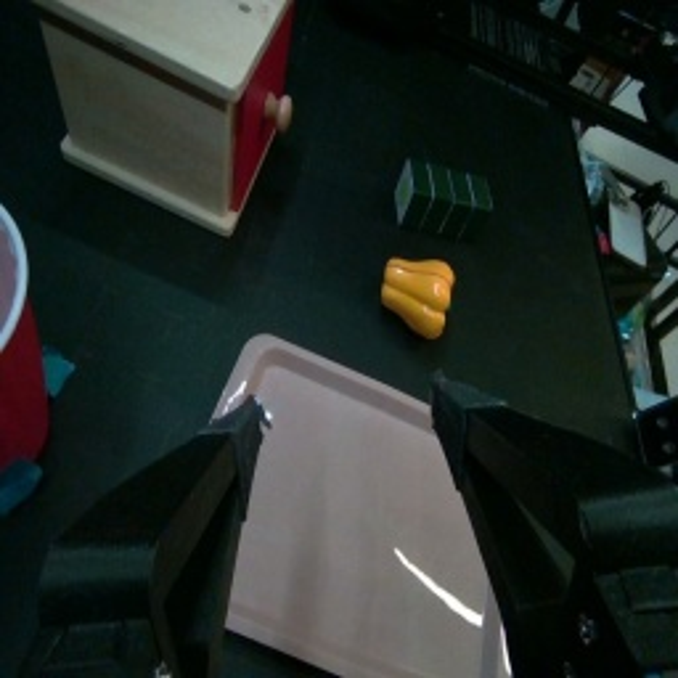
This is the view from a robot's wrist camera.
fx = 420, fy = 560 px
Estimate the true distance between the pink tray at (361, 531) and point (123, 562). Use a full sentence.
In the real scene, the pink tray at (361, 531) and point (123, 562) are separated by 21.9 cm, point to point.
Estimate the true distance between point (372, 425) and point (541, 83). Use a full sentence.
In the real scene, point (372, 425) and point (541, 83) are separated by 51.4 cm, point to point.
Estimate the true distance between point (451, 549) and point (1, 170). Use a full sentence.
In the real scene, point (451, 549) and point (1, 170) are separated by 38.9 cm, point to point.
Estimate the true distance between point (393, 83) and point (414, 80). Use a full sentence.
In the real scene, point (393, 83) and point (414, 80) are separated by 3.4 cm, point to point.
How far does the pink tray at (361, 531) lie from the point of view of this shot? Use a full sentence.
The pink tray at (361, 531) is at a depth of 27.2 cm.
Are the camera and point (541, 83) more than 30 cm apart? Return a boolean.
true
